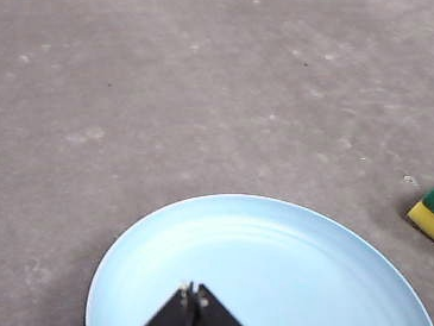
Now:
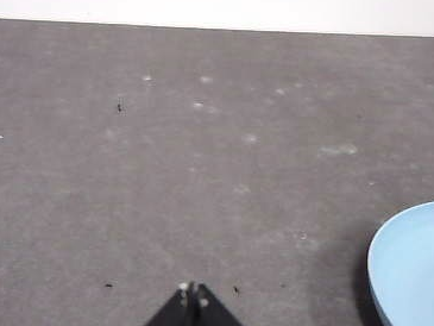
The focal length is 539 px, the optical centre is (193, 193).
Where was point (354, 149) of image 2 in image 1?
[101, 133]
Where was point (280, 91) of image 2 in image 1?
[24, 57]
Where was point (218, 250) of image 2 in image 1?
out of view
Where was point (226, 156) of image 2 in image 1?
out of view
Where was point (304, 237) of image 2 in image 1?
[37, 267]
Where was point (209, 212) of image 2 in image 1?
out of view
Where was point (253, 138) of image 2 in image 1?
out of view
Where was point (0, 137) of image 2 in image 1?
out of view
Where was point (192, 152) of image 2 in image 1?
out of view
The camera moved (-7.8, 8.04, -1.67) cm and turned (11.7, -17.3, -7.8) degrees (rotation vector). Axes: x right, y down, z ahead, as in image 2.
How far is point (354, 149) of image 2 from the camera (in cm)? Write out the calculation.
In image 1: (101, 133)
Lens distortion: small
Corrected for the turn = (101, 133) rotated by (-11.7, 17.3, 7.8) degrees = (267, 243)
Disparity in y = 243 − 149 = 94 px
Pixels from centre = 243 − 193 = 50 px
Depth = (focal length × move down − pixels from centre × move ahead) / disparity = (539 × 8.04 − 50 × (-1.67)) / 94 = (4333.56 − (-83.5)) / 94 = 4417.06 / 94 = 47.0 cm
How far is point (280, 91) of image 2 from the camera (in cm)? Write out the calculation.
In image 1: (24, 57)
Lens distortion: small
Corrected for the turn = (24, 57) rotated by (-11.7, 17.3, 7.8) degrees = (206, 164)
Disparity in x = 206 − 280 = -74 px
Pixels from centre = 206 − 193 = 13 px
Depth = (focal length × move right − pixels from centre × move ahead) / disparity = (539 × (-7.8) − 13 × (-1.67)) / (-74) = (-4204.2 − (-21.71)) / (-74) = -4182.49 / (-74) = 56.5 cm
